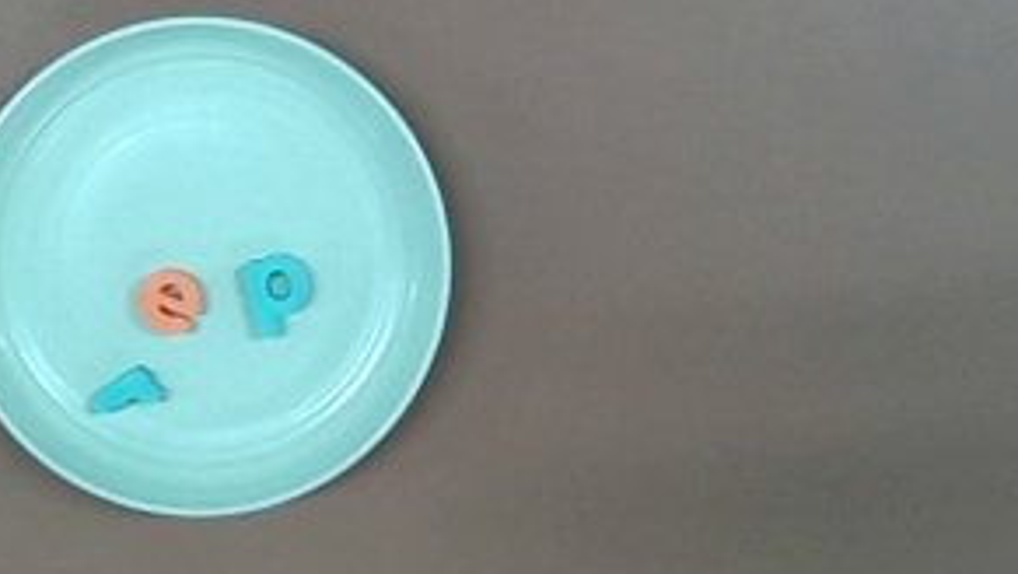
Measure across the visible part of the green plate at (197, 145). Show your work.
Actual size ≈ 19.9 cm
Edge pixels: (87, 44), (309, 488)
Size in the image = sqrt((309 - 87)^2 + (488 - 44)^2) = 496 px
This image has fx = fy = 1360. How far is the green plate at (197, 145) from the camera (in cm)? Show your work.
Depth = focal length * actual size / size in the image = 1360 * 19.9 / 496 = 54.6 cm
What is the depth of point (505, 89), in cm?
56.0
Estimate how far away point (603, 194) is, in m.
0.563
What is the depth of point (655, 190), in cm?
56.4
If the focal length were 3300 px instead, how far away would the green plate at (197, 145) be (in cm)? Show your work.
Depth = focal length * actual size / size in the image = 3300 * 19.9 / 496 = 132.4 cm
